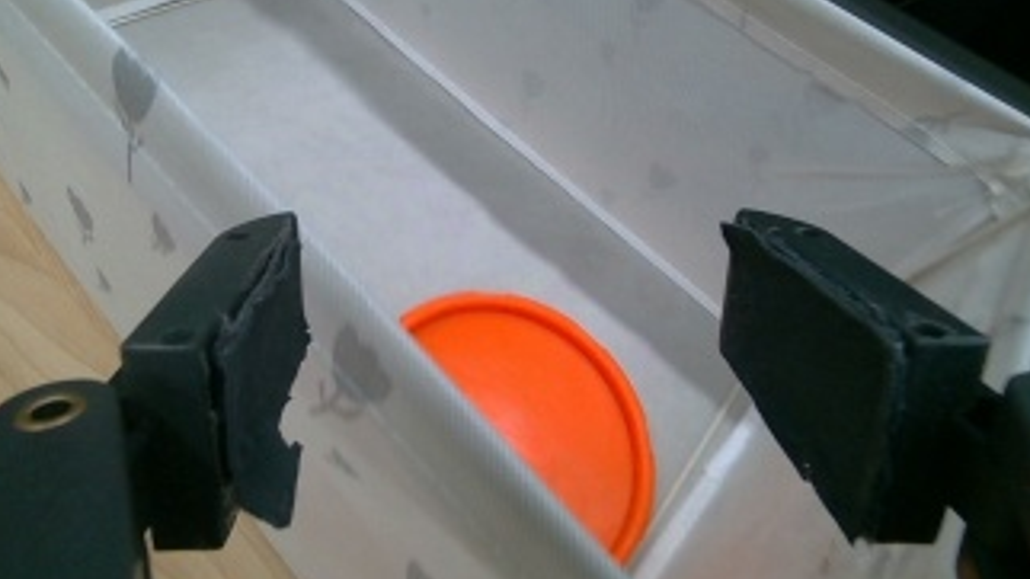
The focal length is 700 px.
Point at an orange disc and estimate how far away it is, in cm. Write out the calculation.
Pixel: (545, 407)
Edge pixels: (462, 292), (654, 502)
Span in the image = sqrt((654 - 462)^2 + (502 - 292)^2) = 285 px
Actual span: about 13.7 cm
Distance = focal length * actual span / span in the image = 700 * 13.7 / 285 = 33.6 cm
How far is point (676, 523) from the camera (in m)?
0.333
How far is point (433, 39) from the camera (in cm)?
49.3
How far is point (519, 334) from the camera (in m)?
0.366
